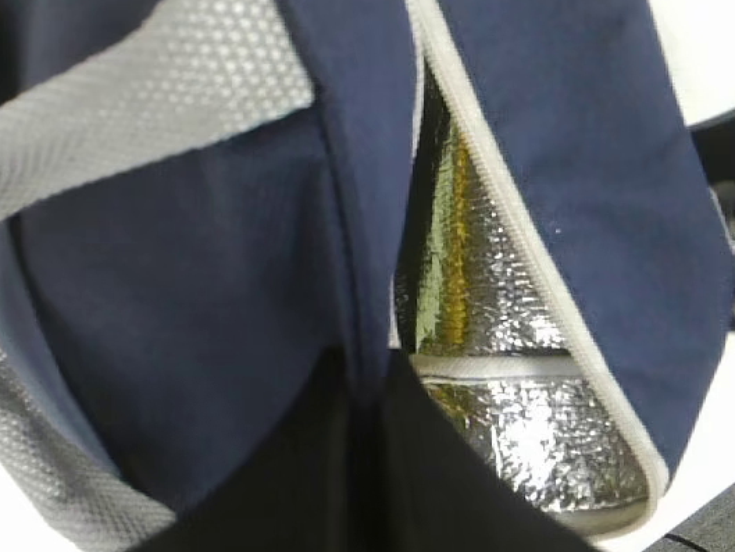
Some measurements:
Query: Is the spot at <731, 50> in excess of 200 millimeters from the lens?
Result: yes
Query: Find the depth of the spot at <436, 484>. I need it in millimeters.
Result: 77 millimeters
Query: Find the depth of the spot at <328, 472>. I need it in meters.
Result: 0.079 meters
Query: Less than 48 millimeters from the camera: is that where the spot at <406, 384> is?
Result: no
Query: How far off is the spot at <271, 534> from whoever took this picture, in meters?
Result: 0.065 meters
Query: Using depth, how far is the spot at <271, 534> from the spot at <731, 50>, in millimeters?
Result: 402 millimeters
